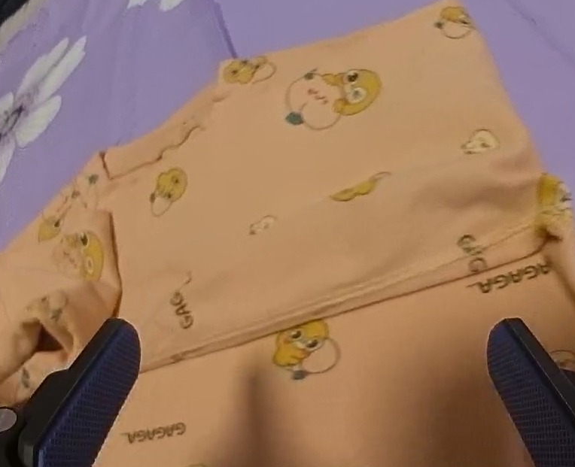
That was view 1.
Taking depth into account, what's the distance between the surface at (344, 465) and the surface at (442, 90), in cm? The distance is about 15.2 cm.
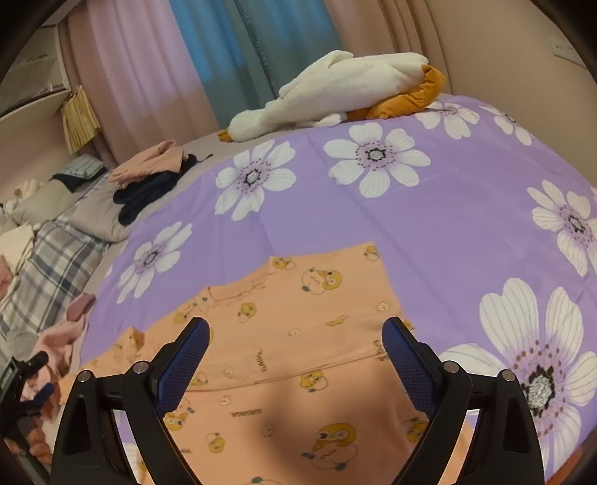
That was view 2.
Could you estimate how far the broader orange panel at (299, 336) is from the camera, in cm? Approximately 22.8 cm.
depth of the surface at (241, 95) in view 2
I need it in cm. Maybe 102.0 cm.
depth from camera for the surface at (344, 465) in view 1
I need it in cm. Roughly 13.4 cm from the viewpoint.
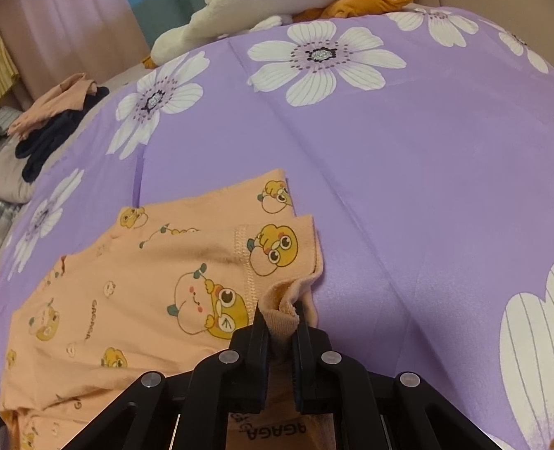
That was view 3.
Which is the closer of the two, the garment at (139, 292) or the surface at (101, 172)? The garment at (139, 292) sits closer.
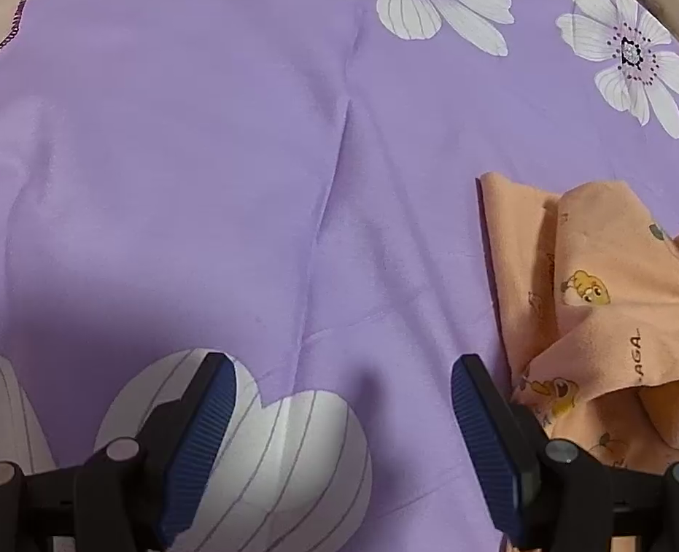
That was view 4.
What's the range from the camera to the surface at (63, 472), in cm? Close to 7.3 cm.
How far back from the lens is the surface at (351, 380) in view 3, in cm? 6.2 cm.
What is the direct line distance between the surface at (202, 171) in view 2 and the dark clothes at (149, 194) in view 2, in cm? About 19.9 cm apart.
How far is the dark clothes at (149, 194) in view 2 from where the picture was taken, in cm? Maybe 61.0 cm.
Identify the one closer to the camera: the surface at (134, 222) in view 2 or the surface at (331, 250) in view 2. The surface at (331, 250) in view 2 is closer.
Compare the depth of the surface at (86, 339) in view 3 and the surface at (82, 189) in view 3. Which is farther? The surface at (82, 189) in view 3 is deeper.
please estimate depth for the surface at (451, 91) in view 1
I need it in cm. About 18.2 cm.
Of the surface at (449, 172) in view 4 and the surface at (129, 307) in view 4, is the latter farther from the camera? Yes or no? No.
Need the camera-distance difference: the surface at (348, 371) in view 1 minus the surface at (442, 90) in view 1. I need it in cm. Roughly -3.3 cm.
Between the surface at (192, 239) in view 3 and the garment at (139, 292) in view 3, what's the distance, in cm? Around 4.7 cm, point to point.
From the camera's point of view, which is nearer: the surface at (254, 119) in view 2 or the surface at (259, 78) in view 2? The surface at (254, 119) in view 2 is closer.
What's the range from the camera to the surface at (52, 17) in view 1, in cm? Around 54.6 cm.
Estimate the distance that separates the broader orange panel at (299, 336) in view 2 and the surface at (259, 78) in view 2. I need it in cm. It comes to 129.4 cm.
